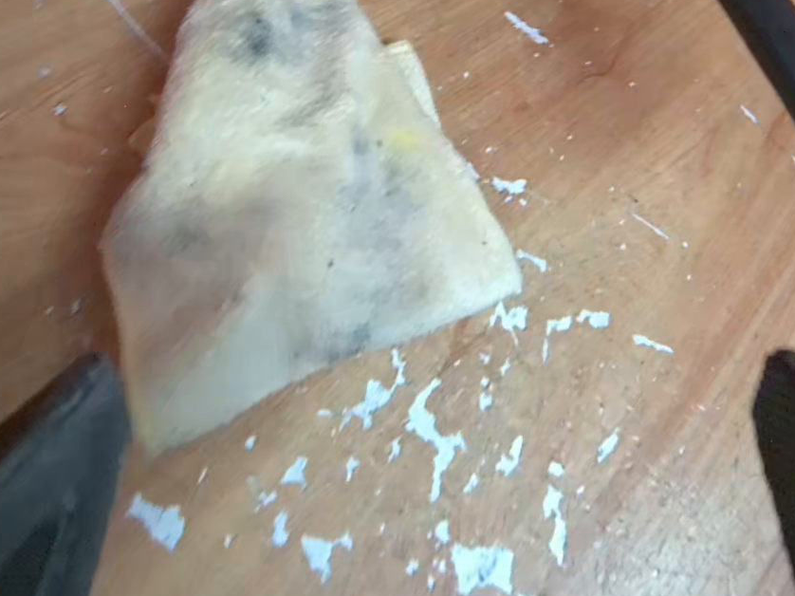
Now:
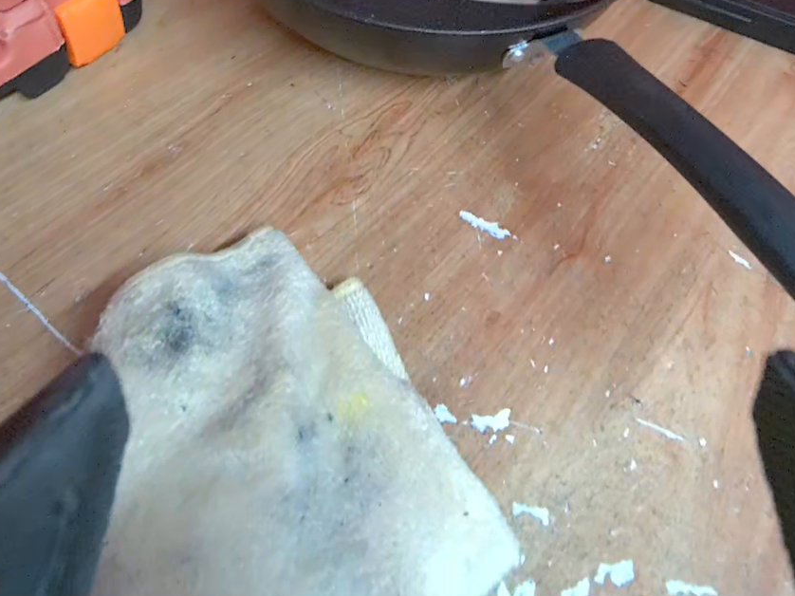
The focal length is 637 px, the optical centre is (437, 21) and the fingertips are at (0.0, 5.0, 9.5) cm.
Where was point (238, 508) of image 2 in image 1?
[305, 185]
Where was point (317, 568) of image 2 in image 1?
[362, 247]
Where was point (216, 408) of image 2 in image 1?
[289, 107]
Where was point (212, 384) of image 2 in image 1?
[286, 88]
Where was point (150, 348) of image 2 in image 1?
[234, 44]
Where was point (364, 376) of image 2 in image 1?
[412, 118]
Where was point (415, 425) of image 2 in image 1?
[450, 167]
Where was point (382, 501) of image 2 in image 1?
[417, 216]
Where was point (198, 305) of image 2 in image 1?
[275, 21]
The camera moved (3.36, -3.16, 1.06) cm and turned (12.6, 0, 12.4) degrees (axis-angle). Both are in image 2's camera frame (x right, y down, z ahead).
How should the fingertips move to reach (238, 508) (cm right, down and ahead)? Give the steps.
Same point in image 1: (305, 185)
Lens distortion: small, but non-square pixels can throw off triangulation
Depth ≈ 20.5 cm
Right of the camera ≈ -6.4 cm
Down from the camera ≈ 14.7 cm
Offset = (right, down, depth) - fingertips = (-6.4, 14.7, 20.5) - (0.0, 5.0, 9.5) = (-6.4, 9.7, 11.0) cm
Between the fingers? no
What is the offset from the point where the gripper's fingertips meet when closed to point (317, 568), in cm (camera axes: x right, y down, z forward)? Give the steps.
Same point in image 1: (362, 247)
Lens distortion: small, but non-square pixels can throw off triangulation
Depth ≈ 20.2 cm
Right of the camera ≈ -3.9 cm
Down from the camera ≈ 16.3 cm
Offset = (right, down, depth) - fingertips = (-3.9, 16.3, 20.2) - (0.0, 5.0, 9.5) = (-3.9, 11.3, 10.7) cm
Between the fingers? no
